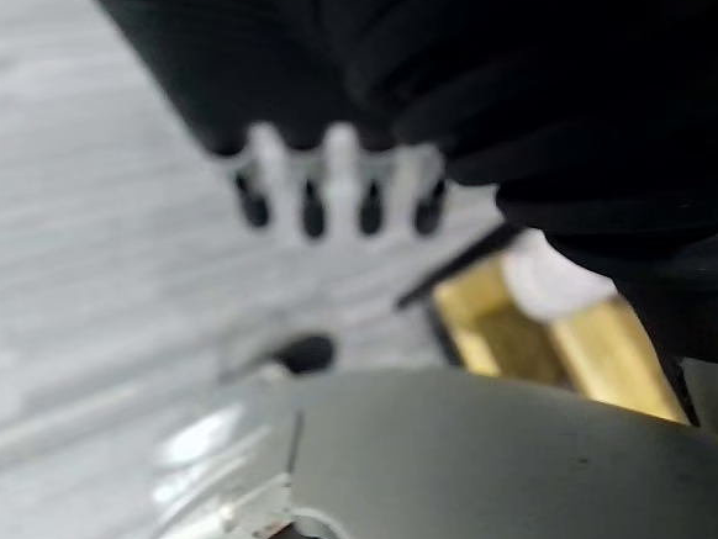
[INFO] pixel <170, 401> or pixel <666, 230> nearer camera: pixel <666, 230>
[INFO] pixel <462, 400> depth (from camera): 113mm
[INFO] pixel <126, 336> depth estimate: 487mm
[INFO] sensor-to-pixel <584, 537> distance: 71mm
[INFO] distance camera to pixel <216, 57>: 82mm
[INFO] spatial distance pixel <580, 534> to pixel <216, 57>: 119mm
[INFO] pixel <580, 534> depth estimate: 72mm
